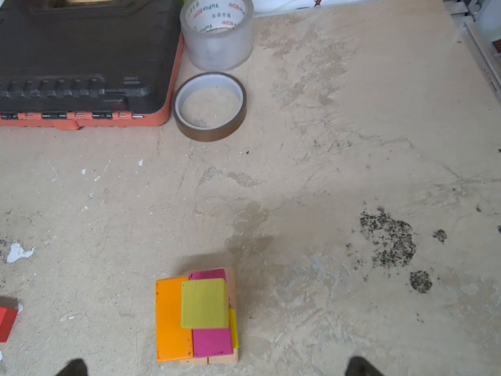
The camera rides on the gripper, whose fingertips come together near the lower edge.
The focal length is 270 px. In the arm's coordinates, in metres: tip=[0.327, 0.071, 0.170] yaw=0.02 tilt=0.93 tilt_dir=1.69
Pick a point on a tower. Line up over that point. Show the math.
Tower: pixel (197, 314)
Where the gripper would land: (236, 367)
Offset right in the picture ≈ -0.020 m
Offset up in the picture ≈ 0.030 m
Picture right, in the arm's axes = (cos(yaw), sin(yaw)) = (cos(0.02), sin(0.02)) = (1.000, 0.020)
Picture up, in the arm's axes = (-sin(yaw), cos(yaw)) = (-0.020, 1.000)
Move = offset right × picture right + offset up × picture up = -0.020 × (1.000, 0.020) + 0.030 × (-0.020, 1.000) = (-0.021, 0.030) m
Goal = tip + move = (0.327, 0.071) + (-0.021, 0.030) = (0.306, 0.101) m
Distance to move = √((-0.021)² + 0.030²) = 0.037 m
Already lined up (within 0.02 m)? 0.037 ≥ 0.02, so no
